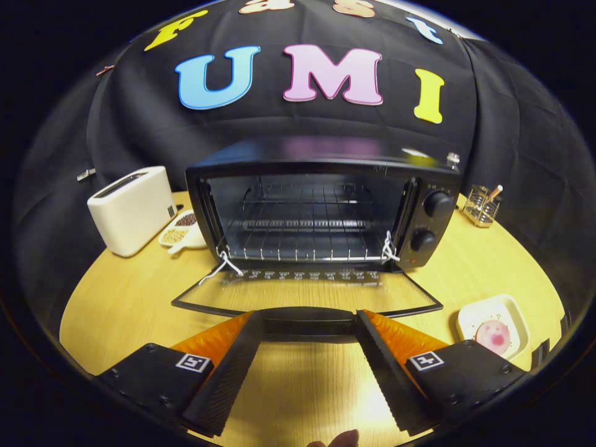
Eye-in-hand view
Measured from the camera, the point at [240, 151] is 0.246 m away.
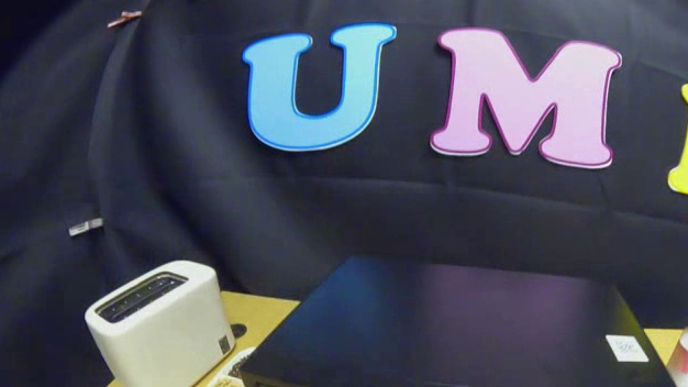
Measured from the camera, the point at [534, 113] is 0.600 m away.
